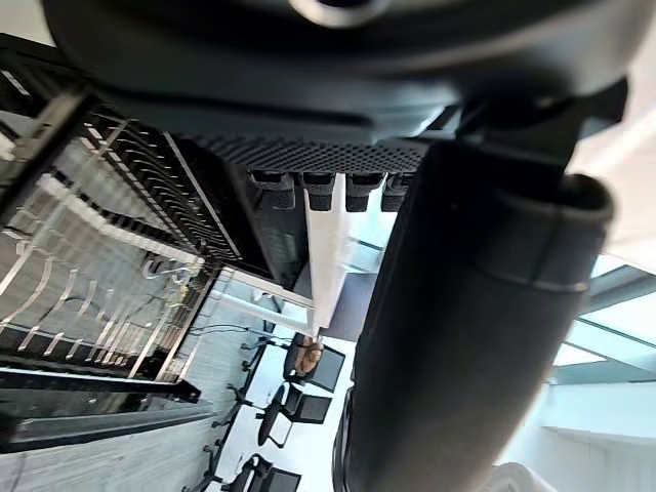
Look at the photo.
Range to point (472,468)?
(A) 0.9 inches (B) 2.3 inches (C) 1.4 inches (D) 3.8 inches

(B)

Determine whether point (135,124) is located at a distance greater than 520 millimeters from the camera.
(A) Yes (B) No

(B)

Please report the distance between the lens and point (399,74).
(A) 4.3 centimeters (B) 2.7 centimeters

(A)

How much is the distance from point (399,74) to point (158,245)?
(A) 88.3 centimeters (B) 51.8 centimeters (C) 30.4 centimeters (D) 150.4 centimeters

(A)

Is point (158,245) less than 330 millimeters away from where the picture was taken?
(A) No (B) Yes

(A)

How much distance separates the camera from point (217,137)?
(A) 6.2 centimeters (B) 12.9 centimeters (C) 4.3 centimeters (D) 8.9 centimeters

(A)

